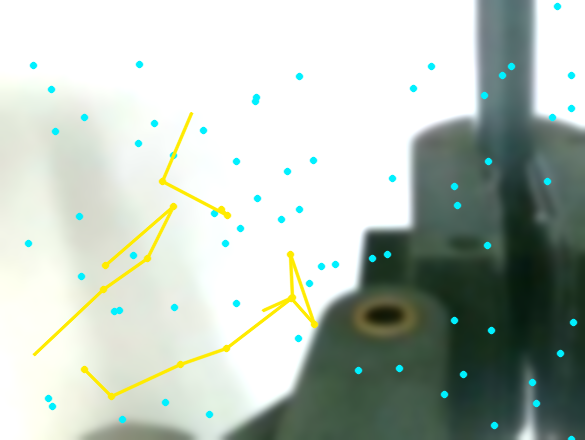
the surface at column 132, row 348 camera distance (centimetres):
25
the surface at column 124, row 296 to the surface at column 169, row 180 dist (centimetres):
5
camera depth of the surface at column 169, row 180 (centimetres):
30
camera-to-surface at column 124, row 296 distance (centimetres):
27
